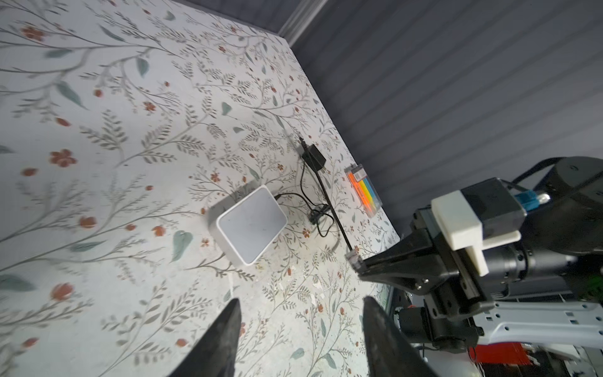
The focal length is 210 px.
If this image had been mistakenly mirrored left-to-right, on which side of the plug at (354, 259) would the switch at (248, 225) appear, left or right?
Right.
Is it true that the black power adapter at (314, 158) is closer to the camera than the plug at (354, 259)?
No.
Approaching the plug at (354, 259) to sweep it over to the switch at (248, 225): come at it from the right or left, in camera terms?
Right.
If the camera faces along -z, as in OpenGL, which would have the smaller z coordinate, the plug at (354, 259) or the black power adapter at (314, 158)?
The black power adapter.
